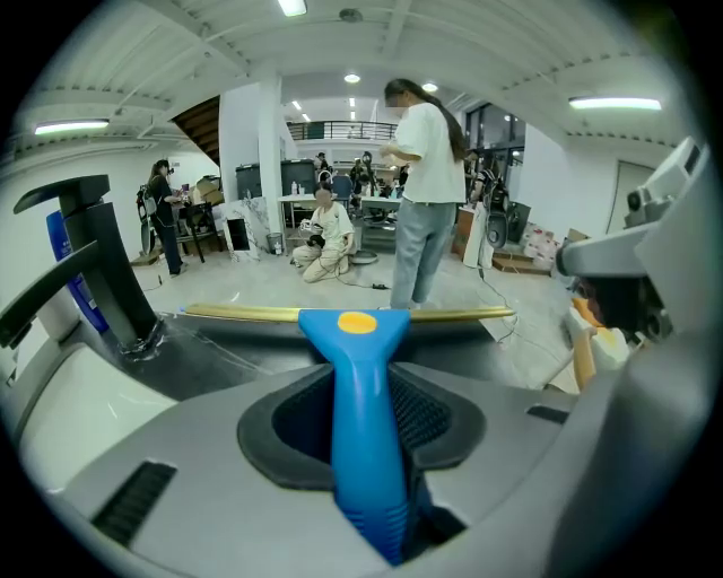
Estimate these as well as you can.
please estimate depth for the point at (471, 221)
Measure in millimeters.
About 2075 mm
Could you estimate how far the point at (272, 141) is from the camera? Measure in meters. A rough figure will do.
About 1.64 m
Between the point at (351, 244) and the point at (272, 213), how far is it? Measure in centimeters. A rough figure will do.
About 131 cm
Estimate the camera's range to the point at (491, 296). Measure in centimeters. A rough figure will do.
About 156 cm
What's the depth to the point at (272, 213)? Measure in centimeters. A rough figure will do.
About 211 cm
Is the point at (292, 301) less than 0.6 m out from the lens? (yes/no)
No
